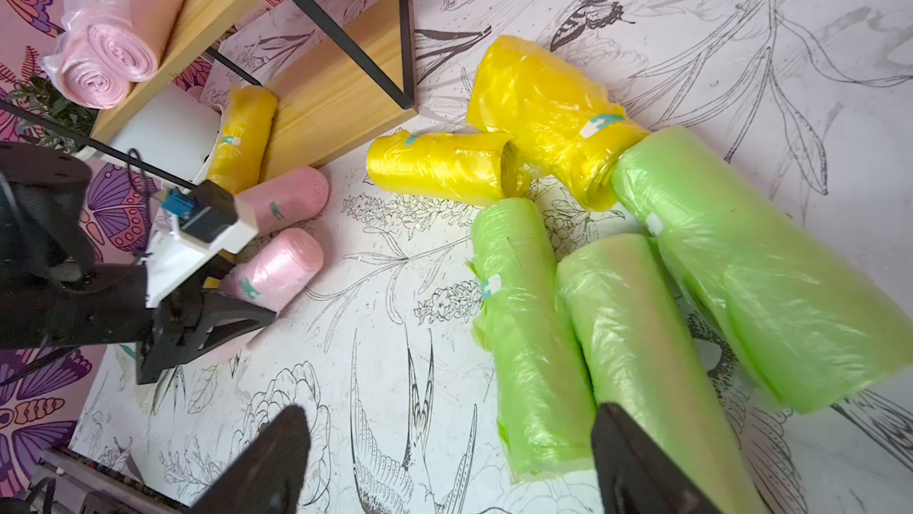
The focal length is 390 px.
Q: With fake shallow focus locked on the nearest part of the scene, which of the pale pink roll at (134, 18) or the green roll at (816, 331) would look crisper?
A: the green roll
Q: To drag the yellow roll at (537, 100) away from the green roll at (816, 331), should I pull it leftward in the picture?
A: yes
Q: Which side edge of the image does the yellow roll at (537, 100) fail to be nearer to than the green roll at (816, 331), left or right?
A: right
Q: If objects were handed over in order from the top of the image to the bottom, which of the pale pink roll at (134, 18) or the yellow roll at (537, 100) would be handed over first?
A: the pale pink roll
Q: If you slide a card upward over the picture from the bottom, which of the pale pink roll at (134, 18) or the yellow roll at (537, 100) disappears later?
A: the pale pink roll
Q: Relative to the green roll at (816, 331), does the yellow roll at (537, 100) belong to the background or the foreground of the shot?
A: the background
